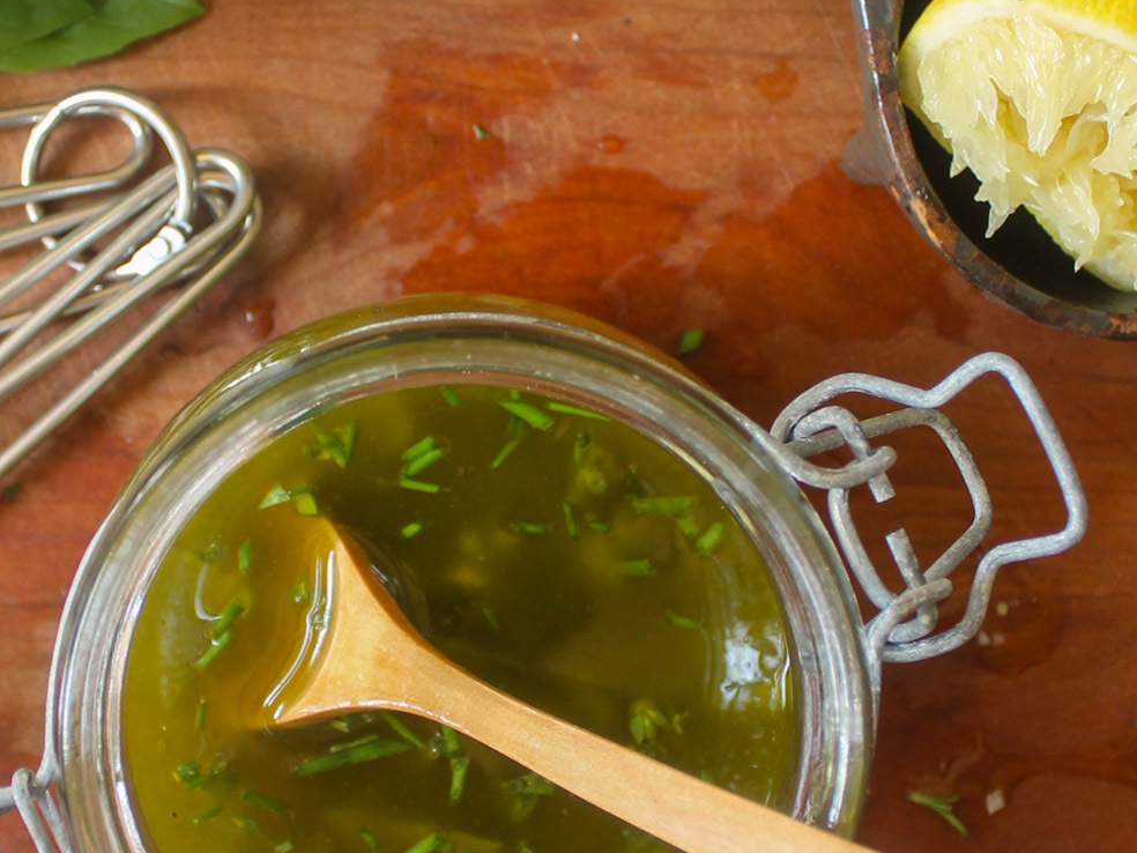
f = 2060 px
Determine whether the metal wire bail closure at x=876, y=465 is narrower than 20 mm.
No
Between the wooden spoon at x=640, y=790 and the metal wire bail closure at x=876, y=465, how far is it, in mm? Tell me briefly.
About 49 mm.
